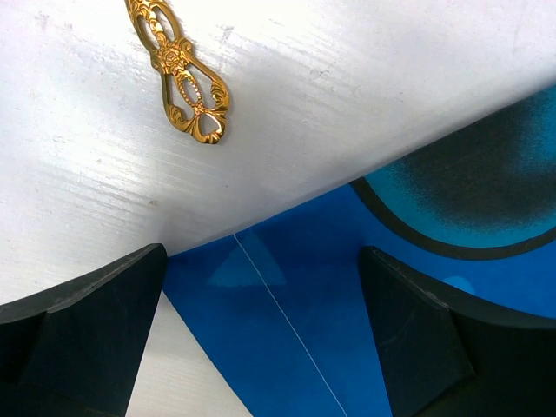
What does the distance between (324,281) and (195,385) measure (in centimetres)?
8.7

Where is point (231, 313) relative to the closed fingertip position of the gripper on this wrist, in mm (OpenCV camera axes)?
(-15, 29, 10)

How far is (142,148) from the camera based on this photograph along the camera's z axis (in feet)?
0.44

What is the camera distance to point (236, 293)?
15.6cm

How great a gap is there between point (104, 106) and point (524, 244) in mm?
195

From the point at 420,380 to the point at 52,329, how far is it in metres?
0.09

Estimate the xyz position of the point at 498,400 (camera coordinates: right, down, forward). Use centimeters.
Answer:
(4.1, 3.4, 6.2)

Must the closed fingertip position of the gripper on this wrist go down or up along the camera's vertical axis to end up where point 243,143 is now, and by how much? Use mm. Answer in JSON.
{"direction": "up", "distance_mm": 45}

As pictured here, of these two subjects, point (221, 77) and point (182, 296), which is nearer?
point (221, 77)

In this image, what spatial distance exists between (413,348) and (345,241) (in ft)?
0.21

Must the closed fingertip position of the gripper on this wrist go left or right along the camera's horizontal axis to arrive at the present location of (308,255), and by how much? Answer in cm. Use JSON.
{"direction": "right", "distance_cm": 2.1}

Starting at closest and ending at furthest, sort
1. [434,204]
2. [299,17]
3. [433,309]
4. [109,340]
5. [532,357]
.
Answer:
[532,357] < [433,309] < [109,340] < [299,17] < [434,204]

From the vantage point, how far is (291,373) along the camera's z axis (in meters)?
0.17

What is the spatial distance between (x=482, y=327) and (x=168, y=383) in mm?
158

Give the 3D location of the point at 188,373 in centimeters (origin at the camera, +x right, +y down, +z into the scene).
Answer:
(-4.4, 8.1, 17.1)

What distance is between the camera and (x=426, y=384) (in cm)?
8.5

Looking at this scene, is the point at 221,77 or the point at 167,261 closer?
the point at 221,77

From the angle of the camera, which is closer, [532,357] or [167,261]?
[532,357]

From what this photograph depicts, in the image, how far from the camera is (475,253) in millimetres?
160

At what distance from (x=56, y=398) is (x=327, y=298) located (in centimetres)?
11.2

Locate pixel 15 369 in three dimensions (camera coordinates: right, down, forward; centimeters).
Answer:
(-5.0, 3.0, 6.5)

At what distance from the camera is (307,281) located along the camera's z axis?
15.7 cm

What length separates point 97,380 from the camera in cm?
9.4

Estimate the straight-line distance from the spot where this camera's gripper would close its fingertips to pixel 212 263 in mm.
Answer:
23

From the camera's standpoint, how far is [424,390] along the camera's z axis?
0.09 metres

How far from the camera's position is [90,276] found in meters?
0.10

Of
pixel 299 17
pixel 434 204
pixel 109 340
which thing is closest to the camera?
pixel 109 340
